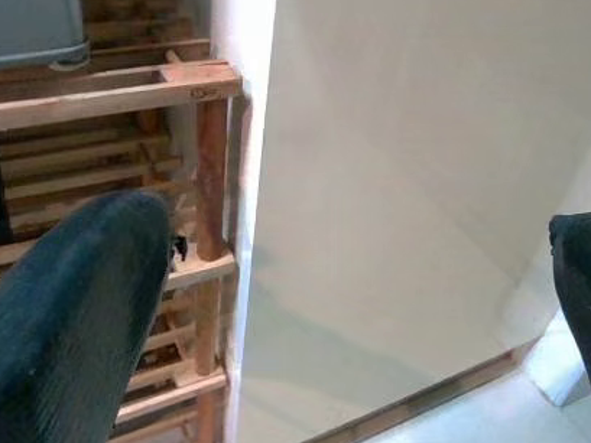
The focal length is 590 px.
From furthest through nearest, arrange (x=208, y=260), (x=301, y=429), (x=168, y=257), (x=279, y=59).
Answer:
1. (x=301, y=429)
2. (x=208, y=260)
3. (x=279, y=59)
4. (x=168, y=257)

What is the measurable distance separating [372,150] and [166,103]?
16.4 cm

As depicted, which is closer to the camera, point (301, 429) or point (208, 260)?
point (208, 260)

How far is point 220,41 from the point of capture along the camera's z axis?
434 mm

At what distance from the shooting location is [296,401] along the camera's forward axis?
706 millimetres

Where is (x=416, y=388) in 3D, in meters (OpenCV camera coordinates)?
(0.166, 0.226, 0.817)

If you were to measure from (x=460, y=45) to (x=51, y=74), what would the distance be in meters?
0.29

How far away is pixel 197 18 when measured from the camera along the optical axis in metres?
0.47

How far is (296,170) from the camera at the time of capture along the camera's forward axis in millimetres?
448

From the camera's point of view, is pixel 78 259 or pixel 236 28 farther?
pixel 236 28

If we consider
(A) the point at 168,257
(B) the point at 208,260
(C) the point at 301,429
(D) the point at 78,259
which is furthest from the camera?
(C) the point at 301,429

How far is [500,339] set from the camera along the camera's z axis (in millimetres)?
832

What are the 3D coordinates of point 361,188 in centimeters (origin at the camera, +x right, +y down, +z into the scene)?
(5.6, -2.9, 49.2)

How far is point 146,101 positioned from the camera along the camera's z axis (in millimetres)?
395

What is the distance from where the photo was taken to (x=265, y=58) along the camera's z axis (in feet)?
1.22

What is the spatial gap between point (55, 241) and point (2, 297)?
1.1 centimetres

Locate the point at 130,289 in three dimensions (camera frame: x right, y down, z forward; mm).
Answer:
(-23, 10, 86)

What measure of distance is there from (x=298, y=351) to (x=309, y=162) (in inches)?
10.30

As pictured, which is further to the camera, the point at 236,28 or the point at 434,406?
the point at 434,406

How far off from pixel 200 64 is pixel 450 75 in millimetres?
190

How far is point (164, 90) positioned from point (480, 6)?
231mm

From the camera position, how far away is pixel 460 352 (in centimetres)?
80.6

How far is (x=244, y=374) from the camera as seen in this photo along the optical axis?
0.62 metres
